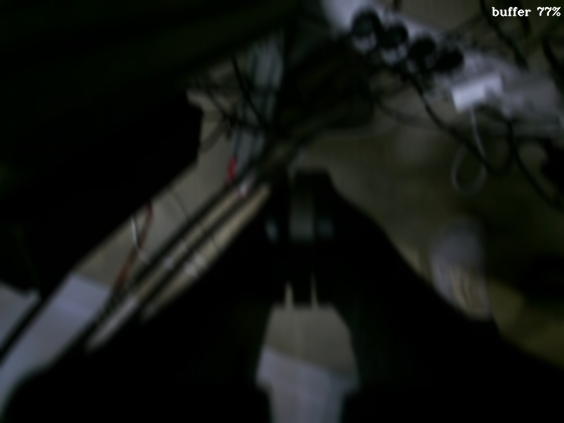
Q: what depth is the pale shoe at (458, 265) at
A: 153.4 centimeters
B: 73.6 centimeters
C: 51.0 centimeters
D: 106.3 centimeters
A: B
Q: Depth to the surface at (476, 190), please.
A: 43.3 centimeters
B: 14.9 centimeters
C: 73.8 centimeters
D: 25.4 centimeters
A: C
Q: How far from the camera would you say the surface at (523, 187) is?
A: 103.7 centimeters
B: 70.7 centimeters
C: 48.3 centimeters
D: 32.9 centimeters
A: B
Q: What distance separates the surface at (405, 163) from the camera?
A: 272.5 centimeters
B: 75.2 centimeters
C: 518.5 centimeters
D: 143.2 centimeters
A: B
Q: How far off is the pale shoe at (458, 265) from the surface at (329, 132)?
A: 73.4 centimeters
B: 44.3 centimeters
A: B
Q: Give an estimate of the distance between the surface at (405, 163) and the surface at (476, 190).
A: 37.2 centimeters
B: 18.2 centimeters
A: B
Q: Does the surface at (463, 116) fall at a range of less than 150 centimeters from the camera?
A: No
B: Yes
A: B
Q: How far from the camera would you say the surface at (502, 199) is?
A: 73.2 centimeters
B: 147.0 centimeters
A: A
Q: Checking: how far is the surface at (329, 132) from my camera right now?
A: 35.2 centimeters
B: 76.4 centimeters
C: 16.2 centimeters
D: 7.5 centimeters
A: B
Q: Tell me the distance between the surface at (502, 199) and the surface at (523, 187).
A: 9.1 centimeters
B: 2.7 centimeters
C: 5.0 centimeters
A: C
